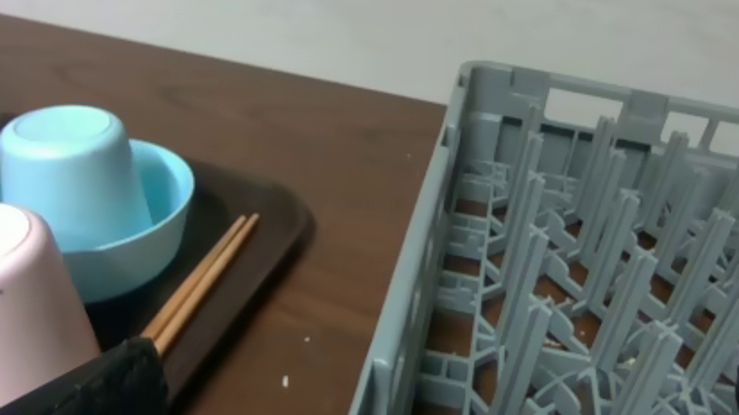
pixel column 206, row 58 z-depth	645mm
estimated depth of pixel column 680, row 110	383mm
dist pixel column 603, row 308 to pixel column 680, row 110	156mm
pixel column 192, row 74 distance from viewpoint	605mm
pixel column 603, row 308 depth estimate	344mm
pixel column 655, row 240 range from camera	423mm
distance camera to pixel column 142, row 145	379mm
